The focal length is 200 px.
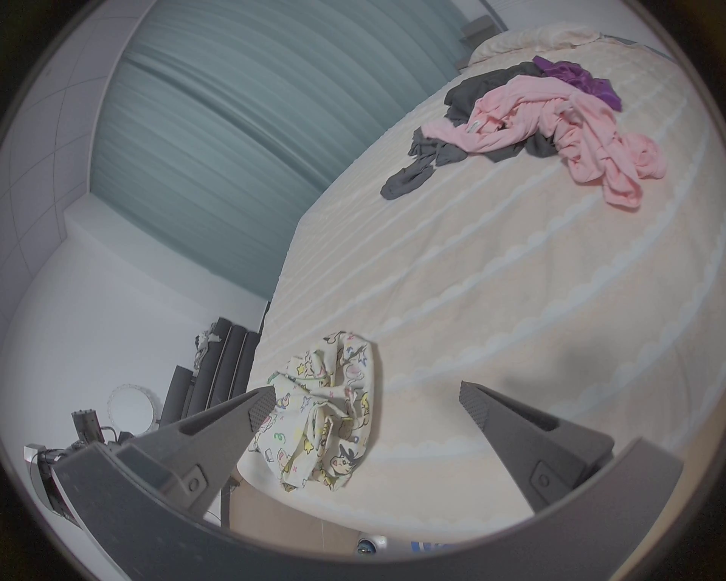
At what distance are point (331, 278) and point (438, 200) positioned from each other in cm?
28.8

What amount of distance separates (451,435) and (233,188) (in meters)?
1.975

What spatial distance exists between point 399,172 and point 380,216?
14.4 centimetres

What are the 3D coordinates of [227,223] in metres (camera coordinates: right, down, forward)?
(-1.292, -0.651, 1.582)

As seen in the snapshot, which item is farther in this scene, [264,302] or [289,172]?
[264,302]

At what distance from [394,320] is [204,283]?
2.332 meters

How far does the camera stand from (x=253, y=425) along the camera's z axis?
6.8cm

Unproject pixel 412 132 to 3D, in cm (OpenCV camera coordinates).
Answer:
(19.4, -61.2, 61.3)

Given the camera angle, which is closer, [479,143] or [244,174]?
[479,143]

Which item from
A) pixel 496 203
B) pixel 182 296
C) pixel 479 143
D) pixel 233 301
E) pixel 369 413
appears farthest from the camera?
pixel 233 301

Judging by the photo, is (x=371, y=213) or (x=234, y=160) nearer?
(x=371, y=213)

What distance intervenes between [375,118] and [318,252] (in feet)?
3.954

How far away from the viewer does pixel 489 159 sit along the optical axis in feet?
0.866

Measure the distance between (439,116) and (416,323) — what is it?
2.361ft

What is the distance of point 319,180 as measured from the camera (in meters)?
1.414

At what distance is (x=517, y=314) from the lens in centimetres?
15.1

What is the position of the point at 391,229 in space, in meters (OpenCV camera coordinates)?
(0.059, -0.124, 0.380)

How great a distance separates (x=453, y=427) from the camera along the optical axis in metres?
0.144

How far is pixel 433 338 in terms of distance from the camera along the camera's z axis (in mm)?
207

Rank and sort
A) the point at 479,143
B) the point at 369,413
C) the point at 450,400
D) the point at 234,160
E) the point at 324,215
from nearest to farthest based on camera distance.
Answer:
the point at 450,400 < the point at 369,413 < the point at 479,143 < the point at 324,215 < the point at 234,160

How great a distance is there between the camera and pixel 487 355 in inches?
6.14

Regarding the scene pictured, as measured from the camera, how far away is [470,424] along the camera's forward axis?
13.5 centimetres

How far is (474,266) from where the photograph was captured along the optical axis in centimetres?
21.0
